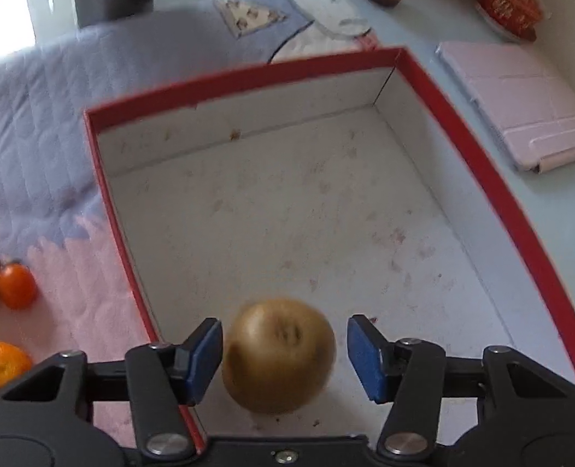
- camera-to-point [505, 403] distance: 7 centimetres
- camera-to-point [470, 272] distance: 28 centimetres
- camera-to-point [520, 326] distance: 25 centimetres
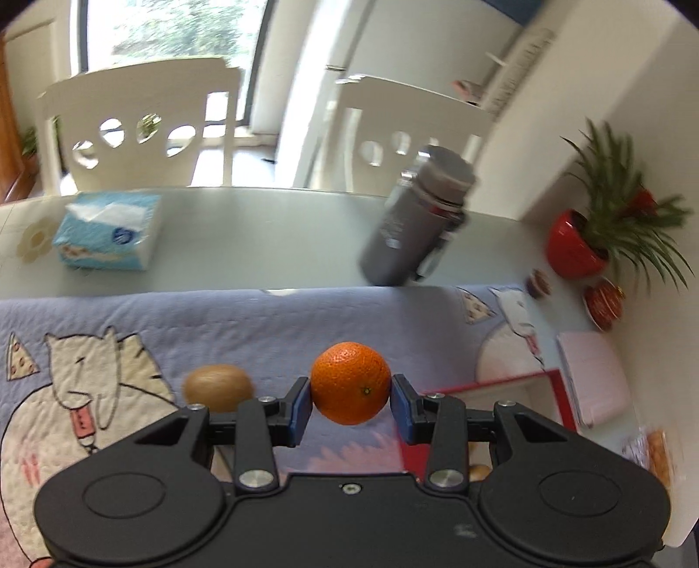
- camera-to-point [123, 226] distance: 30 centimetres
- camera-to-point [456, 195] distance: 31 centimetres
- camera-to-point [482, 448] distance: 34 centimetres
